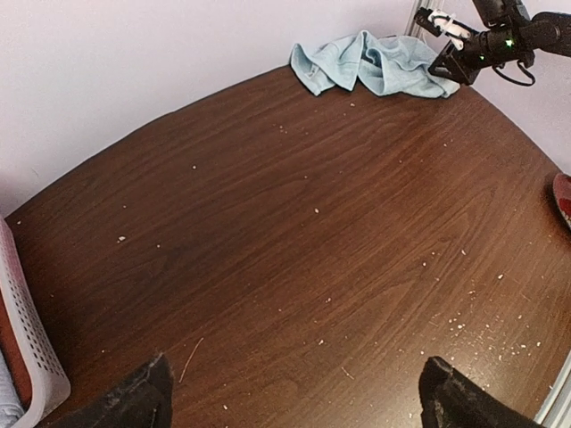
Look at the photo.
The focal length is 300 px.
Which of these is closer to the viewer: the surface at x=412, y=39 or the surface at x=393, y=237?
surface at x=393, y=237
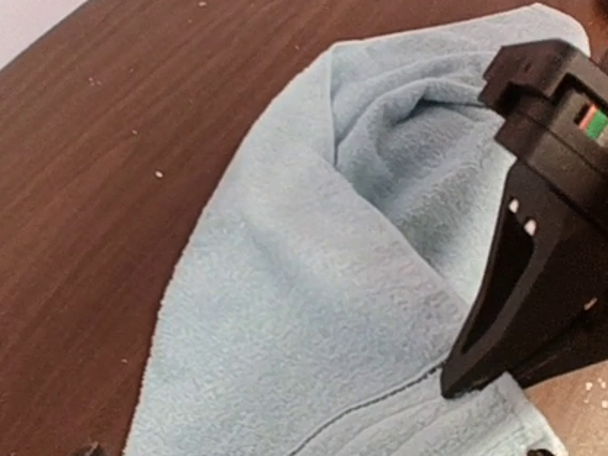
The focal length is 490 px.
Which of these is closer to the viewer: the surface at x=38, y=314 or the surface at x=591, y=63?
surface at x=591, y=63
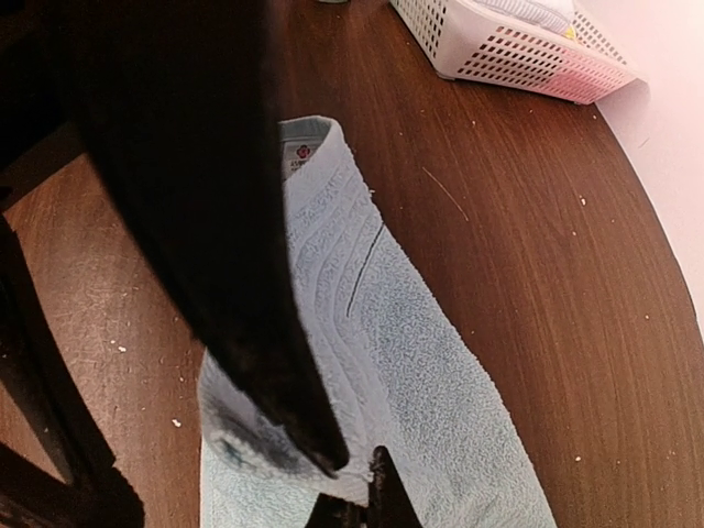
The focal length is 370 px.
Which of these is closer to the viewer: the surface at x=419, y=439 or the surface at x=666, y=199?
surface at x=419, y=439
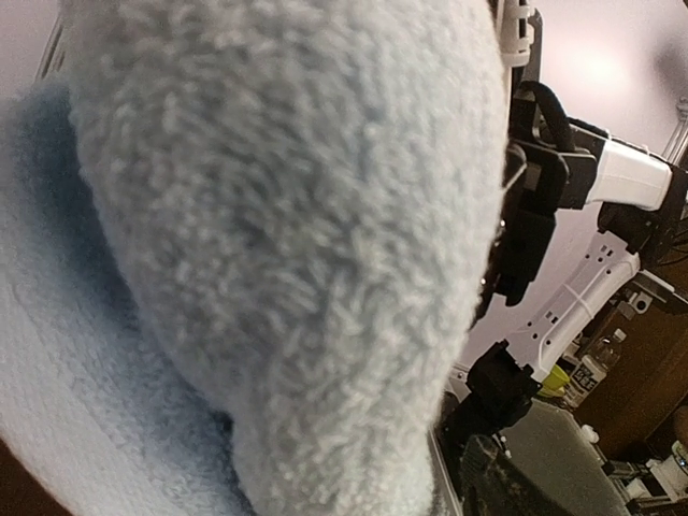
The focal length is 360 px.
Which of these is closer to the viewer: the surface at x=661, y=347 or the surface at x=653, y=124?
surface at x=653, y=124
